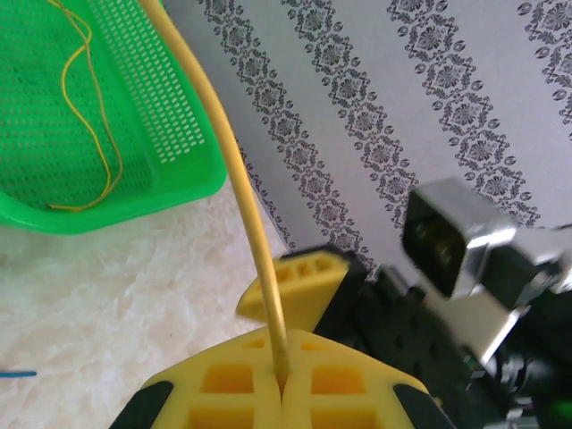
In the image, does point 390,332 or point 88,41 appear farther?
point 88,41

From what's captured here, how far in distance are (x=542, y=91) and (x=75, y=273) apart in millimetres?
603

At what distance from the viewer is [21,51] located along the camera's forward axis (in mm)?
363

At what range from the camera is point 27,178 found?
1.066 ft

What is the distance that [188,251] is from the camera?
45.1cm

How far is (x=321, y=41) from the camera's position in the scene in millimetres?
558

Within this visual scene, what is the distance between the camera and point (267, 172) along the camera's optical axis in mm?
683

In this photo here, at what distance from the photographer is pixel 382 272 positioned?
0.212 meters

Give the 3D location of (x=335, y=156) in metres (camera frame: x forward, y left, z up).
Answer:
(0.616, -0.097, 0.106)

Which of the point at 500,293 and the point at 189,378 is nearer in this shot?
the point at 189,378

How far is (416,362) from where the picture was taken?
6.76 inches

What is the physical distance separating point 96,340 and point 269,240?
12.72 inches

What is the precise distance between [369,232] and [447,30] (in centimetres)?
33.4

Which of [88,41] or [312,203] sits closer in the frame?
[88,41]

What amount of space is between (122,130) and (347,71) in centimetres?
35.0

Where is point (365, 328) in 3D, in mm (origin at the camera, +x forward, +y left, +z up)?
(206, -51, -65)

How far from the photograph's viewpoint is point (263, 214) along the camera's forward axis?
61.4cm
